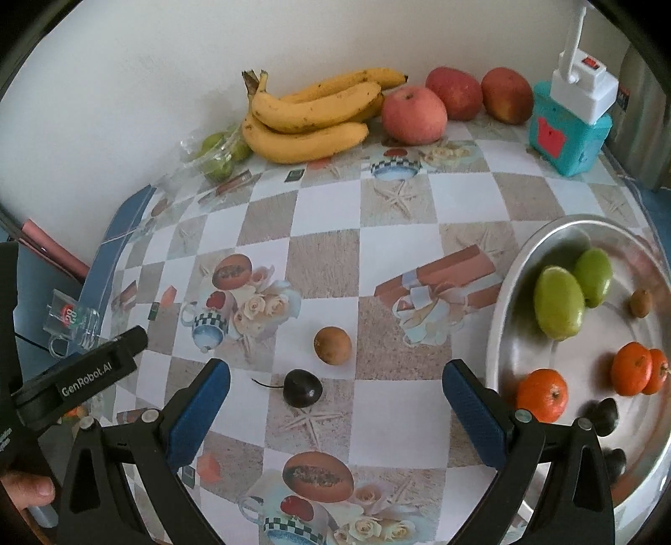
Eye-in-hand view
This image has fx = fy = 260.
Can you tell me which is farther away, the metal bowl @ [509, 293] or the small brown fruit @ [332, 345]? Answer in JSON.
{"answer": "small brown fruit"}

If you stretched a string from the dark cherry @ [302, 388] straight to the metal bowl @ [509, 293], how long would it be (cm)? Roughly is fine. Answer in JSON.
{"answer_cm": 14}

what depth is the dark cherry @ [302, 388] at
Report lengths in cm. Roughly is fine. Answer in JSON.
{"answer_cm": 16}

